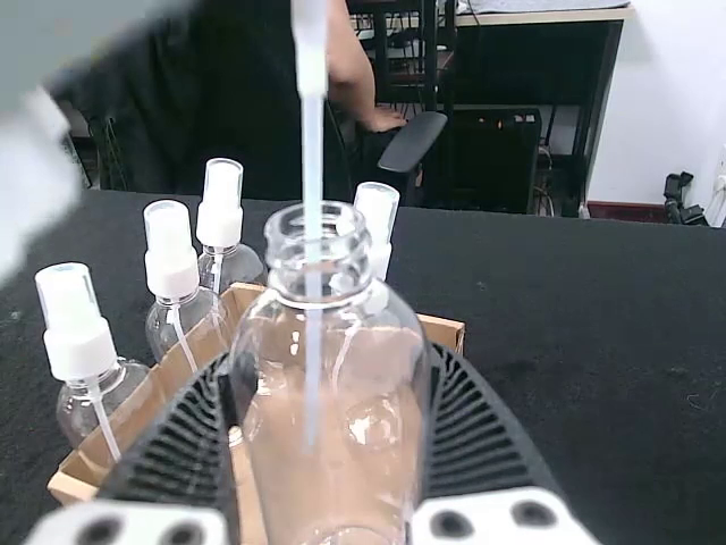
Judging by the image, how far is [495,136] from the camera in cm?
155.4

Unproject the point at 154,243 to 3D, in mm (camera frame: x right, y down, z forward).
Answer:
(-84, -10, 215)

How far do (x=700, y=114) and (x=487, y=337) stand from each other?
1546 millimetres

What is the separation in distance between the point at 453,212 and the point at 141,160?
0.462m

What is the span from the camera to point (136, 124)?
67.1 centimetres

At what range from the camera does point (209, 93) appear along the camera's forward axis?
0.659 m

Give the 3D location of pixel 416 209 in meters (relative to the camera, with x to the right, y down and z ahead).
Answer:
(0.054, -0.051, 0.460)

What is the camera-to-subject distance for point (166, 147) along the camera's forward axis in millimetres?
691

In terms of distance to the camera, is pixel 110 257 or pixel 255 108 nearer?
pixel 110 257

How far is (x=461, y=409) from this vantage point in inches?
3.91

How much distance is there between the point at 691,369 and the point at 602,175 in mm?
1626

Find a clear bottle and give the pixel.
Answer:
(329, 397)

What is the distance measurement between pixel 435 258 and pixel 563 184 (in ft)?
5.280

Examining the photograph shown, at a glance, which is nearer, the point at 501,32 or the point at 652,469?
the point at 652,469

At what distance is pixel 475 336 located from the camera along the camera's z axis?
1.091ft

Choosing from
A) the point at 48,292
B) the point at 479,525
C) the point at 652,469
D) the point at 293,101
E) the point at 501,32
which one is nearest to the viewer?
the point at 479,525

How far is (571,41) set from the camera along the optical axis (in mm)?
1544

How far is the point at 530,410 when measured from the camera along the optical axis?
28.6cm

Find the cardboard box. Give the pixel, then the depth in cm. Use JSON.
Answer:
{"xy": [440, 329], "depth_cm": 28.4}
